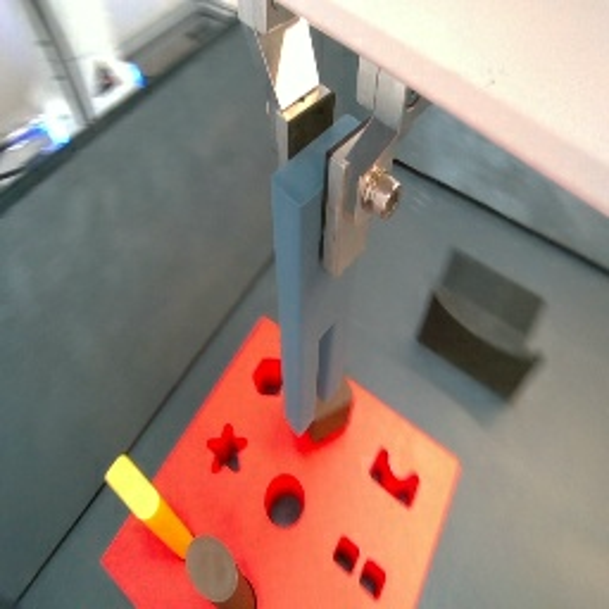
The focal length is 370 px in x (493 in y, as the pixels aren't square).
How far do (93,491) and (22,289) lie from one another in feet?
0.54

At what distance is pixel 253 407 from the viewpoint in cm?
37.4

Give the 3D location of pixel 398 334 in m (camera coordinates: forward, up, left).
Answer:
(0.472, -0.026, -0.128)

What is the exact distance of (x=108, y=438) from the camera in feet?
1.27

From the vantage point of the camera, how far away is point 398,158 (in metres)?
0.62

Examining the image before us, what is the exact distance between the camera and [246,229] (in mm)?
498

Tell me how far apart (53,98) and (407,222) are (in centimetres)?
54.0

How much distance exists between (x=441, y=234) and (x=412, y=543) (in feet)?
1.15

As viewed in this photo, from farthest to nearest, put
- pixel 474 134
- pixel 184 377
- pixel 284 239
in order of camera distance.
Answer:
pixel 474 134 → pixel 184 377 → pixel 284 239

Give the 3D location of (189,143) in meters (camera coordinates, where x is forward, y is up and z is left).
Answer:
(0.453, 0.149, 0.132)

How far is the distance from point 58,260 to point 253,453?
0.780 ft

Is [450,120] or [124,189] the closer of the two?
[124,189]

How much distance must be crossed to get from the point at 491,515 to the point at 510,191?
1.181 ft

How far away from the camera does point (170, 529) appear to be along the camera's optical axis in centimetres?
26.3

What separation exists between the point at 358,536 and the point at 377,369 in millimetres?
165

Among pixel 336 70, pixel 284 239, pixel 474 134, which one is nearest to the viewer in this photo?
pixel 284 239

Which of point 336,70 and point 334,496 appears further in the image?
point 336,70

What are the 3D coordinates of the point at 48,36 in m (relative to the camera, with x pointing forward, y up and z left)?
(0.452, 0.248, 0.304)

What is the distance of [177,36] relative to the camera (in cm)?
92.7

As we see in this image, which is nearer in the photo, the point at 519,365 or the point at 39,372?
the point at 39,372

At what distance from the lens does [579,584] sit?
346 mm

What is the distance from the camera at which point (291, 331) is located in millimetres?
181

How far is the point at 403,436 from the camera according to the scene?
35.9cm
